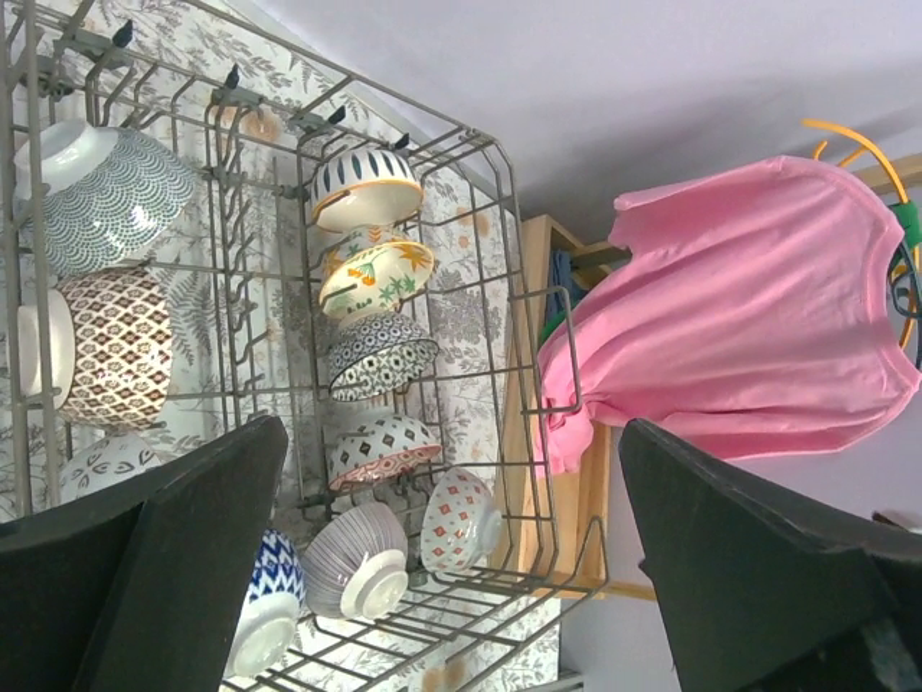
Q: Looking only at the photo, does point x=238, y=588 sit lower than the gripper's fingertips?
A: Yes.
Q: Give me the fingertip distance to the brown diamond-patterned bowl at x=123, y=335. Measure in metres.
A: My estimate: 0.271 metres.
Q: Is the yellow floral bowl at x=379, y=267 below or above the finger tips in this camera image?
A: The yellow floral bowl at x=379, y=267 appears above the finger tips in the camera image.
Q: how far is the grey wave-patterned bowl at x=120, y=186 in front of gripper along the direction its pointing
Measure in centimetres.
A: Looks like 21.4 centimetres.
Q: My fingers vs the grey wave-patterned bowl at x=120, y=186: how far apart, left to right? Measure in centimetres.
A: Looks like 20.0 centimetres left.
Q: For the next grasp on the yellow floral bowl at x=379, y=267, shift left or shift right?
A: Left, judging by the image.
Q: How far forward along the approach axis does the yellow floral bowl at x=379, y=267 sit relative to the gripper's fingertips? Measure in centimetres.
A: Approx. 32.2 centimetres.
